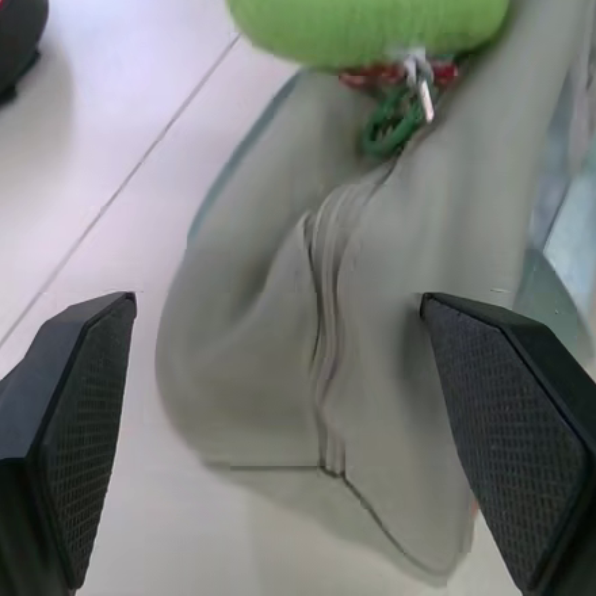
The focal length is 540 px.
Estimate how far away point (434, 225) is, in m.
0.112
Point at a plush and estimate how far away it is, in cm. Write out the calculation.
Position in the image: (318, 19)
Edges: (229, 7), (507, 7)
Size in pixels = 507 - 229 = 278 px
Actual size ≈ 7.0 cm
Depth = focal length × actual size / size in pixels = 540 × 7.0 / 278 = 13.6 cm
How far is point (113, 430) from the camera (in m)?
0.086
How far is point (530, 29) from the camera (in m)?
0.134
